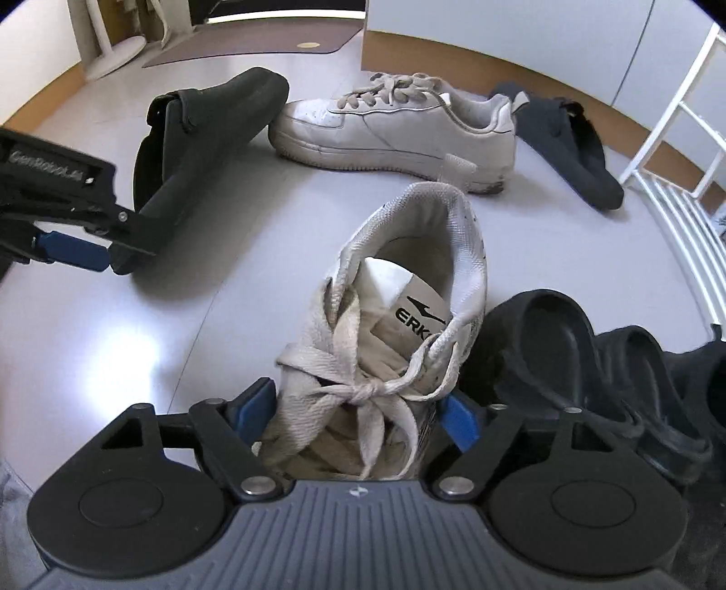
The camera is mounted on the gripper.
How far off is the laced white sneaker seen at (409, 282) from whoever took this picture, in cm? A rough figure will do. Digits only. 14
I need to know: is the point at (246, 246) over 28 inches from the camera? Nope.
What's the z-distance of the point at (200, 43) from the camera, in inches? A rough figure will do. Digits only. 26
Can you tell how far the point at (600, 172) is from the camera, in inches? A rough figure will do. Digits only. 15
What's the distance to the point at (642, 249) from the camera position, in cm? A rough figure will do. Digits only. 34
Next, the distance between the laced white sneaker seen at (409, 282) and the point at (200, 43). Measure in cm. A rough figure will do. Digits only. 101
